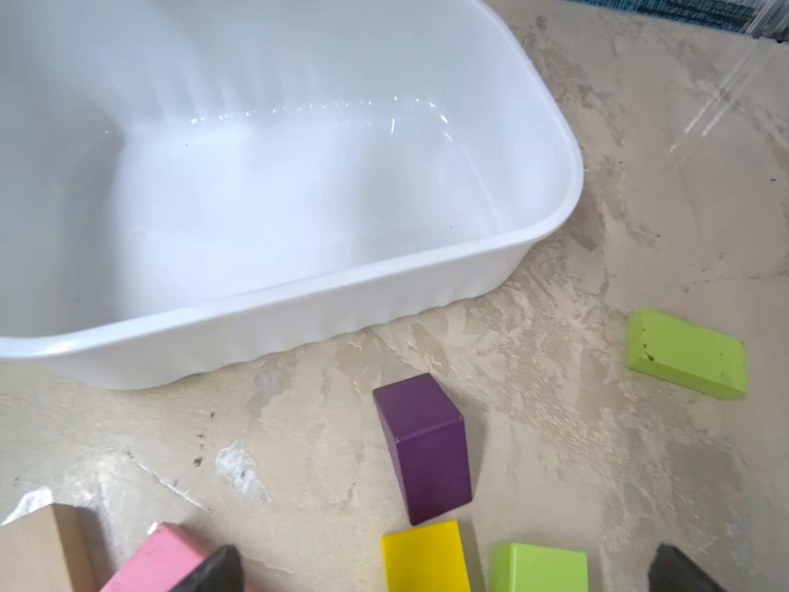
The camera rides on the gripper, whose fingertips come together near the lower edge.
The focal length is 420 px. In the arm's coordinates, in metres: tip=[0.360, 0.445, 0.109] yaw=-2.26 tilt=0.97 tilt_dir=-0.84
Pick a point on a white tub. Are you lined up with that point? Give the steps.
White tub: pixel (187, 171)
Spot straight below the gripper: (406, 580)
Gap right in the picture ~ -0.126 m
Gap up in the picture ~ 0.176 m
Picture right, in the arm's axes = (cos(yaw), sin(yaw)) = (cos(-2.26), sin(-2.26)) = (-0.636, -0.772)
Picture up, in the arm's axes = (-sin(yaw), cos(yaw)) = (0.772, -0.636)
Move = gap right * picture right + gap up * picture up = -0.126 * (-0.636, -0.772) + 0.176 * (0.772, -0.636) = (0.216, -0.015) m
New position = tip + move = (0.360, 0.445) + (0.216, -0.015) = (0.576, 0.430) m
Length of the move = sqrt(0.216**2 + (-0.015)**2) = 0.217 m
Lined up (within 0.02 m)? 0.217 >= 0.02, so no
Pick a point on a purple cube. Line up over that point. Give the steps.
Purple cube: pixel (418, 412)
Spot straight below the gripper: (406, 580)
Gap right in the picture ~ 0.000 m
Gap up in the picture ~ 0.056 m
Picture right, in the arm's axes = (cos(yaw), sin(yaw)) = (cos(-2.26), sin(-2.26)) = (-0.636, -0.772)
Picture up, in the arm's axes = (-sin(yaw), cos(yaw)) = (0.772, -0.636)
Move = gap right * picture right + gap up * picture up = 0.000 * (-0.636, -0.772) + 0.056 * (0.772, -0.636) = (0.043, -0.036) m
New position = tip + move = (0.360, 0.445) + (0.043, -0.036) = (0.403, 0.409) m
Length of the move = sqrt(0.043**2 + (-0.036)**2) = 0.056 m
Lined up before moving (within 0.02 m)? 0.056 >= 0.02, so no
